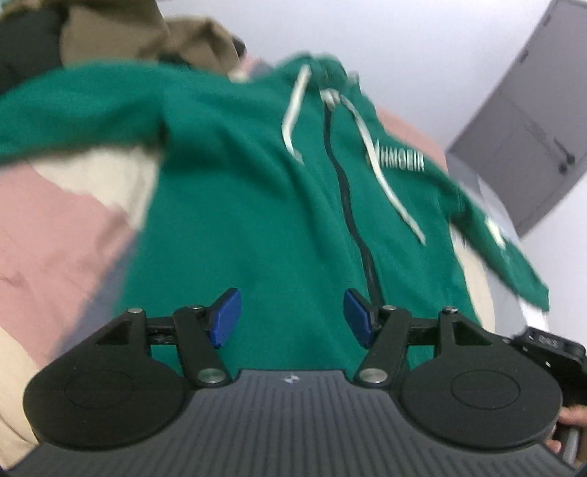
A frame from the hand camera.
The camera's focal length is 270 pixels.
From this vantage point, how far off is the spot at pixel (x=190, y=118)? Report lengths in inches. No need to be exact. approximately 10 in
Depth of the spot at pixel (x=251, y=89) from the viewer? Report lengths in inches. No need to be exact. approximately 15 in
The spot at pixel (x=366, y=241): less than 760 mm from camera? yes
